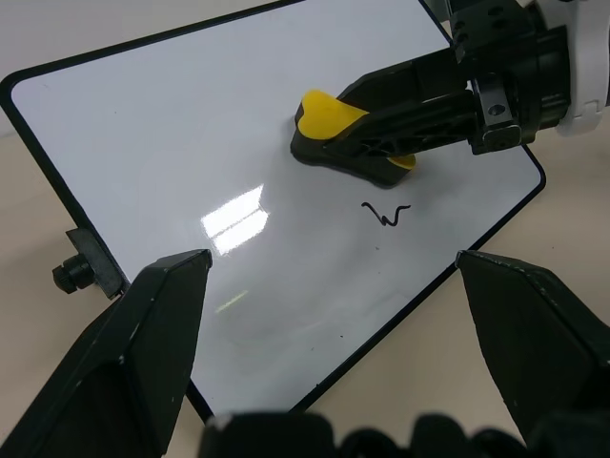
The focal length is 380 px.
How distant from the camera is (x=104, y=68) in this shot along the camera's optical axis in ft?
0.54

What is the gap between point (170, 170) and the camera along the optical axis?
16.4cm

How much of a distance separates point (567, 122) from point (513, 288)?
0.398 ft

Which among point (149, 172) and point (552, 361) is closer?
point (552, 361)

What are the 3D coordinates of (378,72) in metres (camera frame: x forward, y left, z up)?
(0.182, -0.036, 0.077)

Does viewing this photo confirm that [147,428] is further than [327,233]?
No

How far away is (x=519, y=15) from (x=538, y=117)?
41 millimetres

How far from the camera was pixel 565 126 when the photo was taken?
0.529 feet

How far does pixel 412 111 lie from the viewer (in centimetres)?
17.1

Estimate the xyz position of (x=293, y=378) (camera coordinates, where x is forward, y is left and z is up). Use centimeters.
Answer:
(16.4, 0.5, -6.4)

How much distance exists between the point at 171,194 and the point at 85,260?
4.4cm

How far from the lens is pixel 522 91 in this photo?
0.494 feet

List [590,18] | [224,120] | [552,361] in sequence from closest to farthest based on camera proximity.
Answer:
[552,361] → [590,18] → [224,120]

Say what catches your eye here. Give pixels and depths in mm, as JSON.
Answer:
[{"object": "drawings", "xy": [386, 216], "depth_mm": 204}]

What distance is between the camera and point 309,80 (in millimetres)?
205

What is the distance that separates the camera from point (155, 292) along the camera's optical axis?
0.224ft

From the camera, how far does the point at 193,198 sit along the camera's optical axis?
165mm

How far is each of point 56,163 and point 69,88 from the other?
35 millimetres
